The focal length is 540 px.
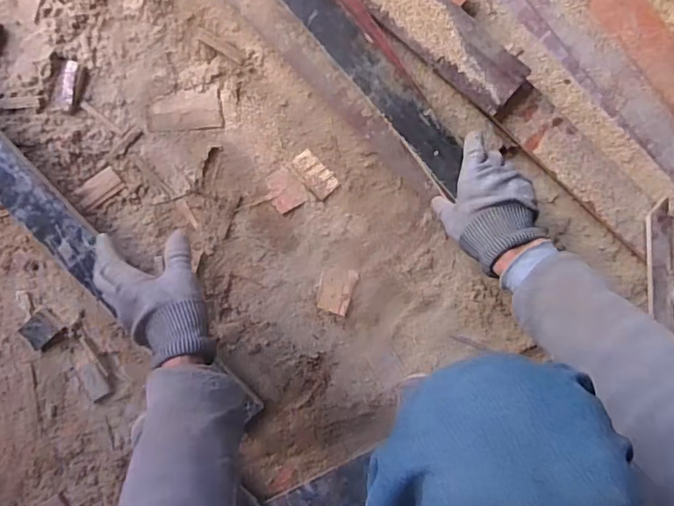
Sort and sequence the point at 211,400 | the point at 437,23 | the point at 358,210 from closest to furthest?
the point at 211,400
the point at 437,23
the point at 358,210

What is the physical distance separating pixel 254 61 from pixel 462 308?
0.42 m

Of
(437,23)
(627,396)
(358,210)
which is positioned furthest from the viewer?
(358,210)

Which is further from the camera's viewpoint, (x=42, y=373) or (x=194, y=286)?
(x=42, y=373)

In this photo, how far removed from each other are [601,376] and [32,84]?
726 mm

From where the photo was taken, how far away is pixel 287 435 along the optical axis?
740 mm

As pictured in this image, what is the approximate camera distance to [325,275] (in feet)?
2.35

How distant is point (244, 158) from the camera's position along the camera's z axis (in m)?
0.70

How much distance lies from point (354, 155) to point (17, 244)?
461 mm

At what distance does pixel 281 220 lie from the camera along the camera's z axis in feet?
2.33

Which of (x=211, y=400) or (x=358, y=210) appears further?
(x=358, y=210)

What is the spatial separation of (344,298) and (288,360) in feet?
0.37

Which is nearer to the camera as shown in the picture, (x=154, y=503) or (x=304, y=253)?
(x=154, y=503)

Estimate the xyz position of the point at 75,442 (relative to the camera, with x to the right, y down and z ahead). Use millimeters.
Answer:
(-355, 256, 731)

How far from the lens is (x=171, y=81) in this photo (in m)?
0.69

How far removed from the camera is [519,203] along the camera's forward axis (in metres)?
0.57

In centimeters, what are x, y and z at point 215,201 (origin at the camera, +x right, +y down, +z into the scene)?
(-16.0, -6.8, 71.2)

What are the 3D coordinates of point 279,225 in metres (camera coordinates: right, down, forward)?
(-0.076, -0.036, 0.712)

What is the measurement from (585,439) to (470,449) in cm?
5.2

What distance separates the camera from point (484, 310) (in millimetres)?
708

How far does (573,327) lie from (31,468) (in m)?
0.70

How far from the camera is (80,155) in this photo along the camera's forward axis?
693 millimetres

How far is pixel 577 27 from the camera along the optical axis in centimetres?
65.8
